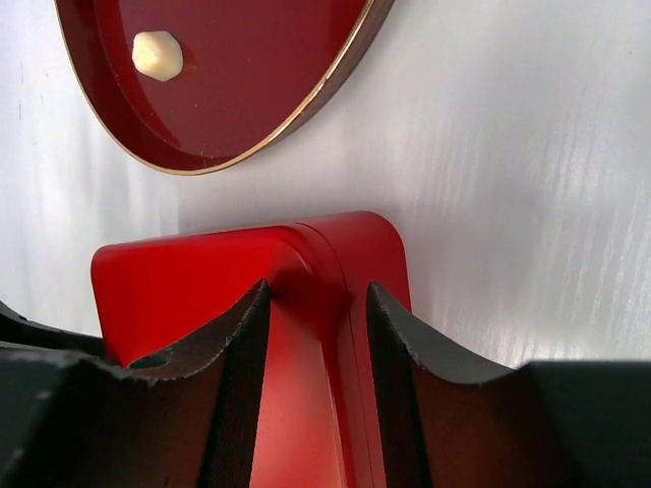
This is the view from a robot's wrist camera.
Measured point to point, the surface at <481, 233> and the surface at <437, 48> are 7.8 cm apart.
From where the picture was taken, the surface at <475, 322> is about 17.1 cm away.
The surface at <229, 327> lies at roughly 9.8 cm from the camera.
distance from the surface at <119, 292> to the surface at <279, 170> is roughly 11.2 cm
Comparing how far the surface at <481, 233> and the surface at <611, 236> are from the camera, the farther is the surface at <481, 233>.
